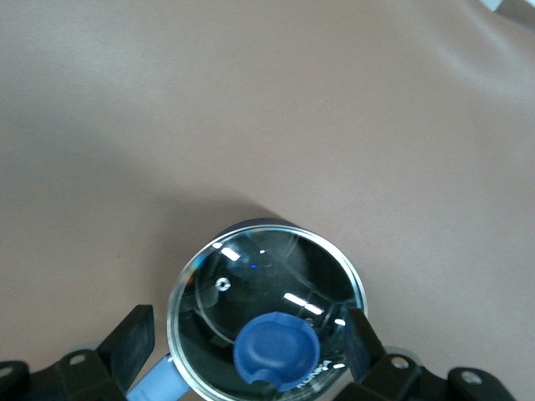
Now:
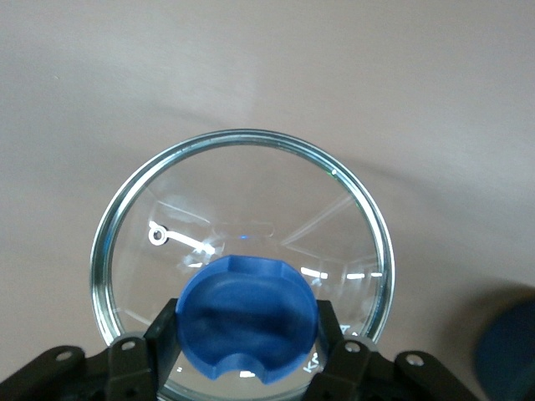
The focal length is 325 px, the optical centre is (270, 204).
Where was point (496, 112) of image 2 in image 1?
[258, 14]
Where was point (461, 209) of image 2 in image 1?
[210, 104]
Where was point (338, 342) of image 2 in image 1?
on the gripper
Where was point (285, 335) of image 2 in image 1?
moved
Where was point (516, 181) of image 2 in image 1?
[267, 91]
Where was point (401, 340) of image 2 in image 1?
[121, 246]
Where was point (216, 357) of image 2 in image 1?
moved
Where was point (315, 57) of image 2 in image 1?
out of view
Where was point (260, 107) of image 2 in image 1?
out of view
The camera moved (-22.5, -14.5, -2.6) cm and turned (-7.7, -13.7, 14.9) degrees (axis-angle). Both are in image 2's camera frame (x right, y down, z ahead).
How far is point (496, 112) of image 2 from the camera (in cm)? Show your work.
Match in image 1: (258, 14)
Lens distortion: small
With the camera's turn undone = (258, 14) rotated by (7.7, 13.7, -14.9) degrees = (278, -50)
Parallax in x = 278 - 496 = -218 px
Pixels from centre = 278 - 270 = 8 px
Depth = (focal length * move right - pixels from centre * move ahead) / parallax = (325 * (-22.5) - 8 * (-2.6)) / (-218) = (-7312.5 - (-20.8)) / (-218) = -7291.7 / (-218) = 33.4 cm
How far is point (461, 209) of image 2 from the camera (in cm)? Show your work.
Match in image 1: (210, 104)
Lens distortion: small
With the camera's turn undone = (210, 104) rotated by (7.7, 13.7, -14.9) degrees = (257, 67)
Parallax in x = 257 - 461 = -204 px
Pixels from centre = 257 - 270 = -13 px
Depth = (focal length * move right - pixels from centre * move ahead) / parallax = (325 * (-22.5) - (-13) * (-2.6)) / (-204) = (-7312.5 - 33.8) / (-204) = -7346.3 / (-204) = 36.0 cm
